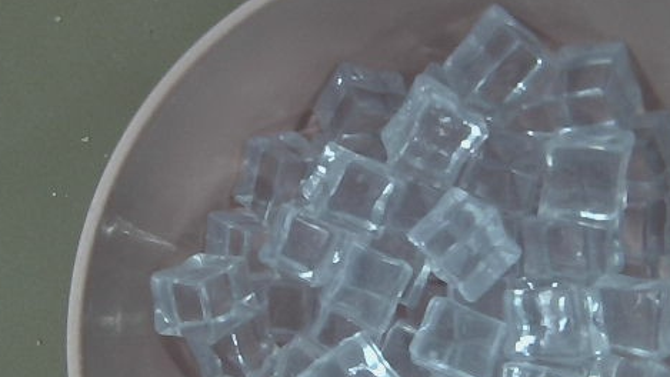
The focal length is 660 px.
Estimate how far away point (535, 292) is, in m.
0.193
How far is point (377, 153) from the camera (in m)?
0.204
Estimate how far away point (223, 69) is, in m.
0.173
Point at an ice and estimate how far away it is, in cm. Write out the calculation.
Position in the image: (469, 252)
Endpoints: (433, 210), (500, 274)
Span in the image = √((500 − 433)² + (274 − 210)²) = 93 px
Physical span ≈ 2.7 cm
Depth = focal length × physical span ÷ span in the image = 660 × 2.7 ÷ 93 = 19.2 cm
